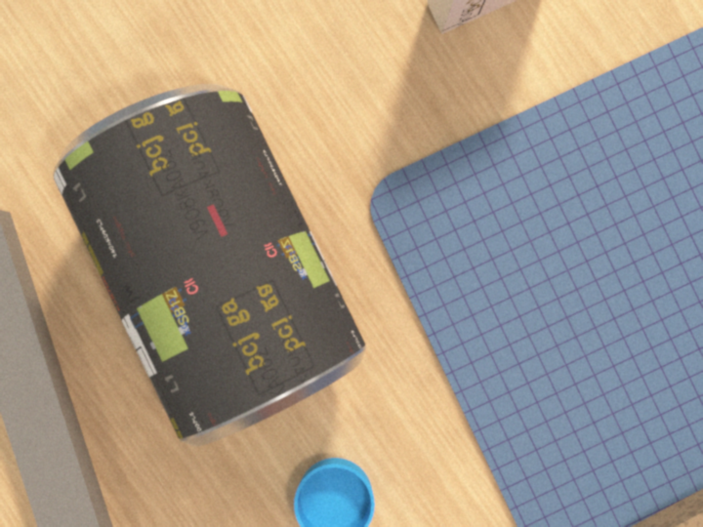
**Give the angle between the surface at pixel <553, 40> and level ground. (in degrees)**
about 0 degrees

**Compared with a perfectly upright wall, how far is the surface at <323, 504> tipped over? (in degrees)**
about 90 degrees

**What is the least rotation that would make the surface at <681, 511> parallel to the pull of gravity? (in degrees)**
about 0 degrees

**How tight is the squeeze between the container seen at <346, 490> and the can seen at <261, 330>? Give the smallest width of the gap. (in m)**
about 0.03 m

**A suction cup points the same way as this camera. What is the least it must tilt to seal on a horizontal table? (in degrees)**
about 2 degrees

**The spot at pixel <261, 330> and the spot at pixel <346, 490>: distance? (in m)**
about 0.10 m

